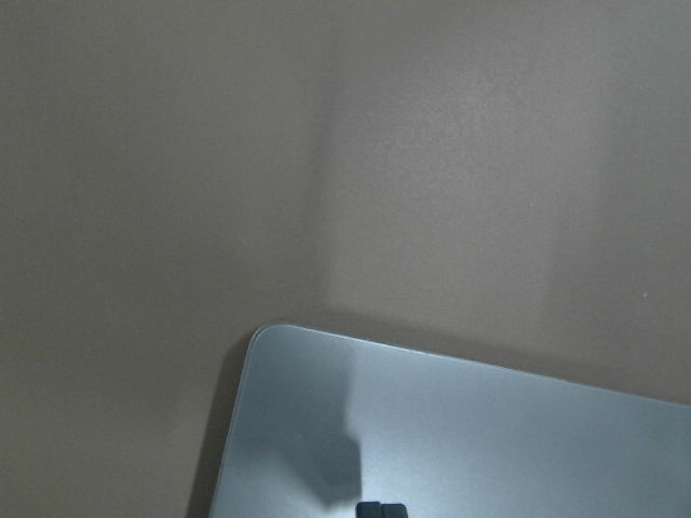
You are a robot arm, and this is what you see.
Relative to the camera, pixel (278, 38) sits at a depth of 18.6 centimetres.
Measured from the camera, pixel (80, 413) is 16.4 centimetres away.
The distance from the camera to pixel (267, 492) comes out to 17.4 centimetres.
The vector from pixel (267, 492) to pixel (80, 413) has a length of 6.8 centimetres.
Pixel (445, 139) sits 20.3 centimetres from the camera.
